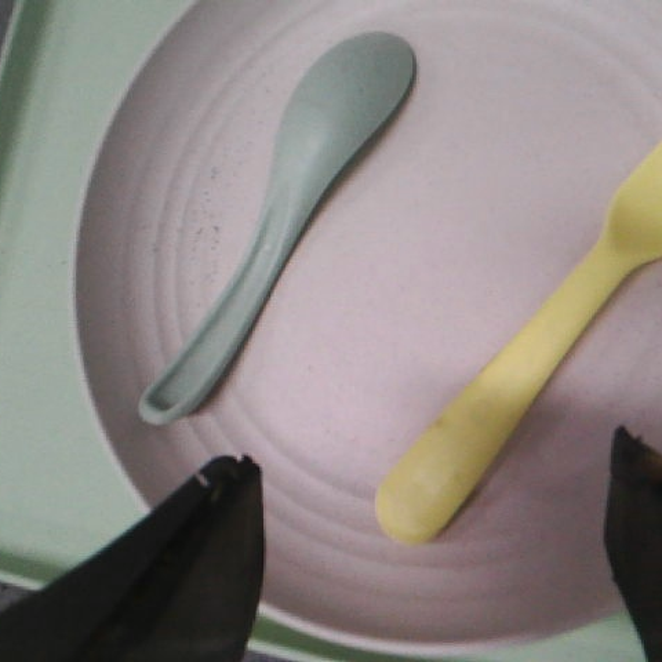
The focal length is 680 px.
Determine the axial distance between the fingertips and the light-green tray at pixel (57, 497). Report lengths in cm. 10.8
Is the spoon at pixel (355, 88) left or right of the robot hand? left
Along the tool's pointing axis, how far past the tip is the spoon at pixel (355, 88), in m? 0.138
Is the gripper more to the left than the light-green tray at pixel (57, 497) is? no
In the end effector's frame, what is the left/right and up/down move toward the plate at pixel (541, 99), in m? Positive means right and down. 0.037, -0.059
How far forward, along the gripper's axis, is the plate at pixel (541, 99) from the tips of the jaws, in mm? 134
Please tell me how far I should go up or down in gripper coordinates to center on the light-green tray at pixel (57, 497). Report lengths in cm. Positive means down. 7.6
